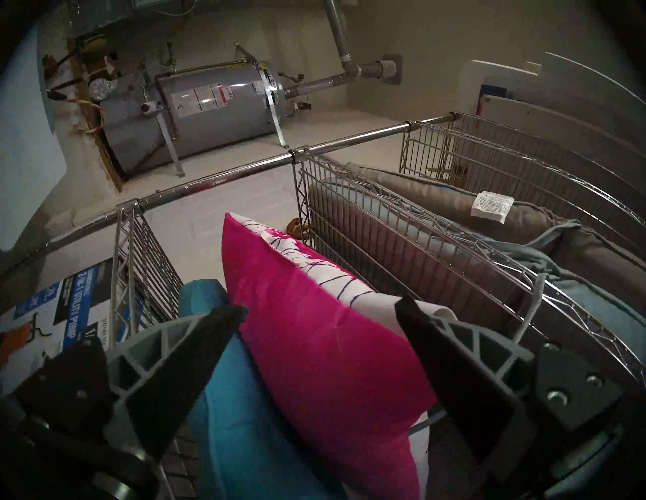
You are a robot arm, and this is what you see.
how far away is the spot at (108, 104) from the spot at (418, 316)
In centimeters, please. 220.9
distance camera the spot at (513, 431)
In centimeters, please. 4.3
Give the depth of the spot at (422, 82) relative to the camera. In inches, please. 79.0
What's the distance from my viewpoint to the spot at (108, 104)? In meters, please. 1.379
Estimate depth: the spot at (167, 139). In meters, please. 1.609
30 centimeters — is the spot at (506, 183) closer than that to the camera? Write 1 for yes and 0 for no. 0
